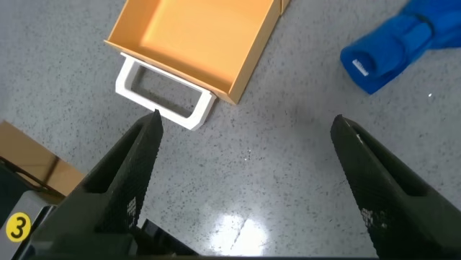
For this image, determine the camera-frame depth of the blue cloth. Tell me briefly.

The camera is 25.5 centimeters from the blue cloth.

